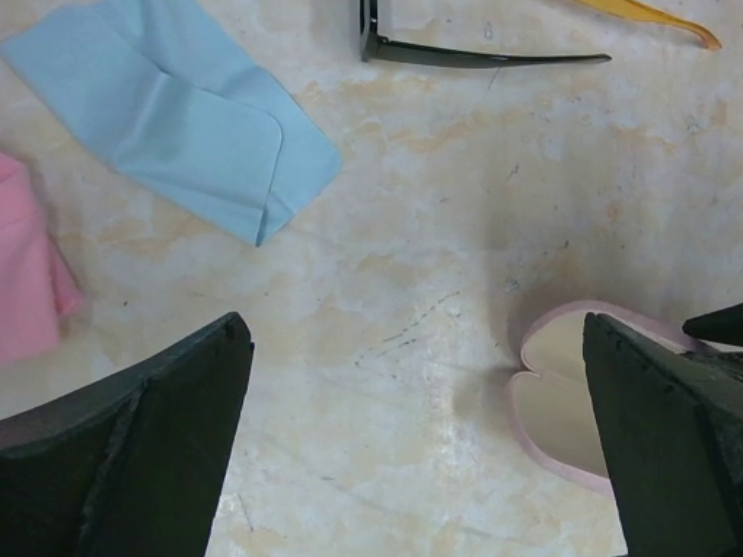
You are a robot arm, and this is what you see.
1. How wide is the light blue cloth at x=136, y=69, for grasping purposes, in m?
0.084 metres
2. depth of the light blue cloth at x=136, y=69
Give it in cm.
26.2 centimetres
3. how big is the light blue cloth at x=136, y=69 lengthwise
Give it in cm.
13.6 centimetres
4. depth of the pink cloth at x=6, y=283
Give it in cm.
22.1 centimetres
